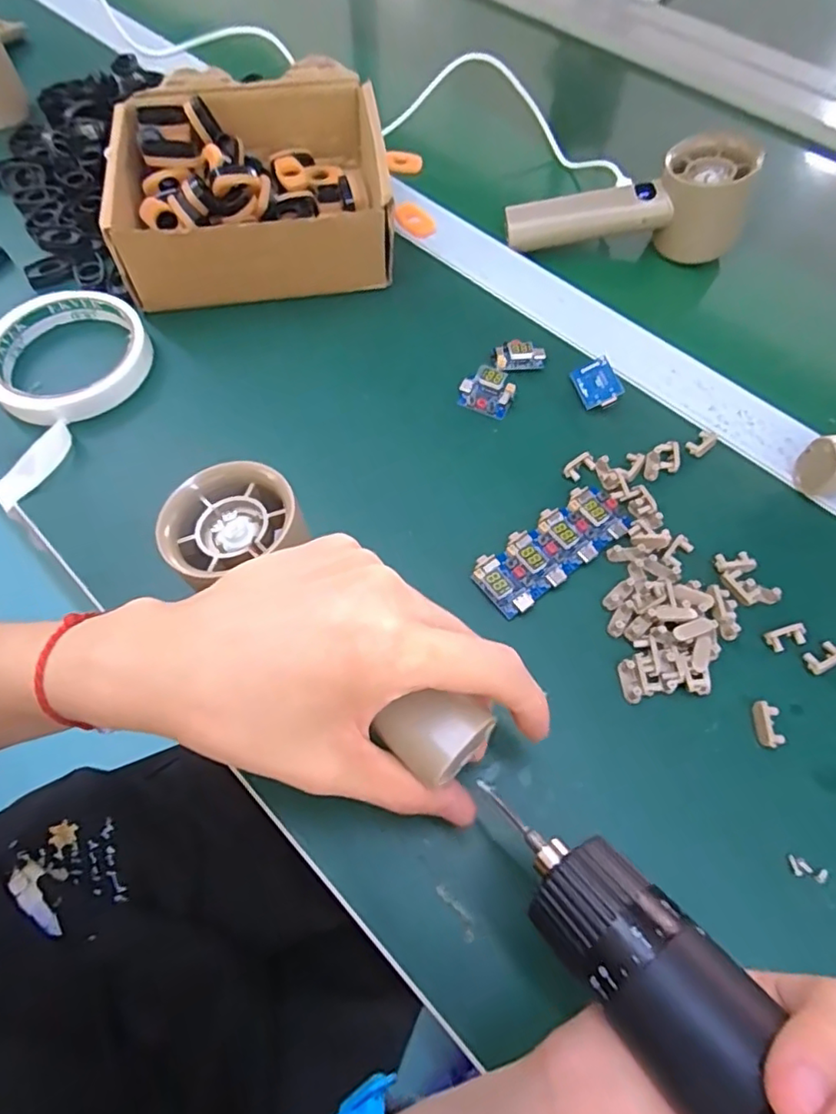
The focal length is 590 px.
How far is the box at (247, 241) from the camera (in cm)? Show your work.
Endpoints: (102, 189), (391, 189)
True span ~ 19.2 cm
Span in pixels = 391 - 102 = 289 px
Depth = focal length * true span / span in pixels = 590 * 19.2 / 289 = 39.2 cm
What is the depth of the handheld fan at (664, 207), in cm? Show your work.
Endpoints: (509, 247), (763, 151)
True span ~ 18.6 cm
Span in pixels = sqrt((763 - 509)**2 + (247 - 151)**2) = 272 px
Depth = focal length * true span / span in pixels = 590 * 18.6 / 272 = 40.3 cm
